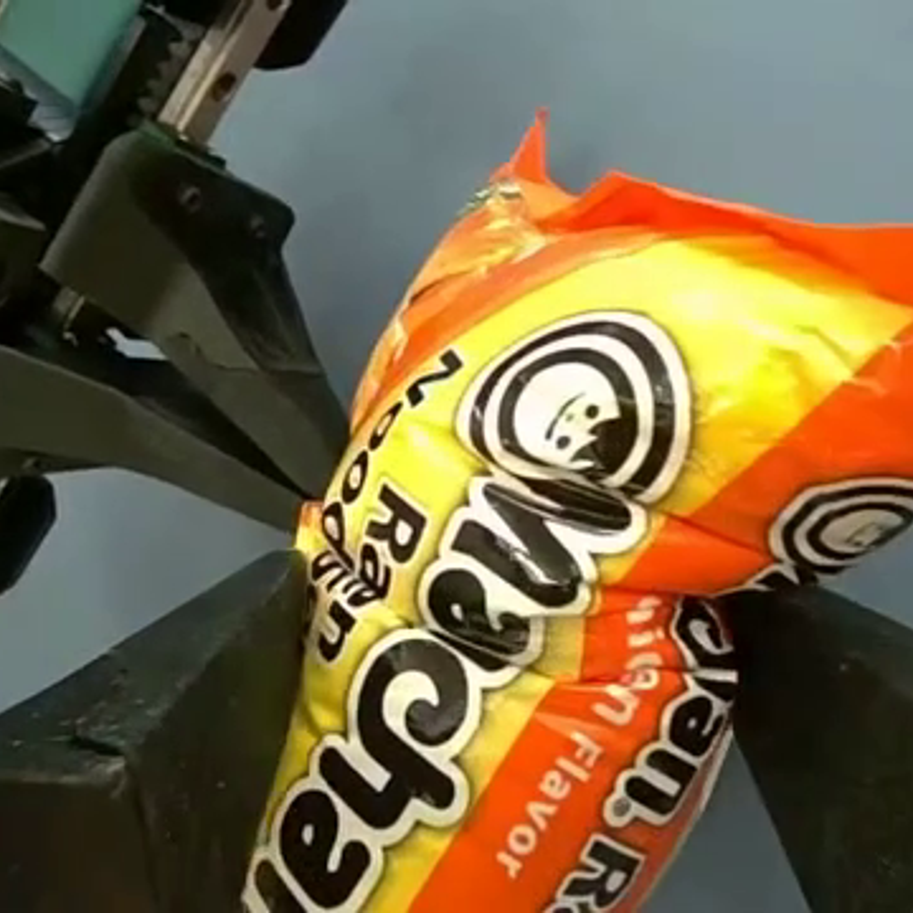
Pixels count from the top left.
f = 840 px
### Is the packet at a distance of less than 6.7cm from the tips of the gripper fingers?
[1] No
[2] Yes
2

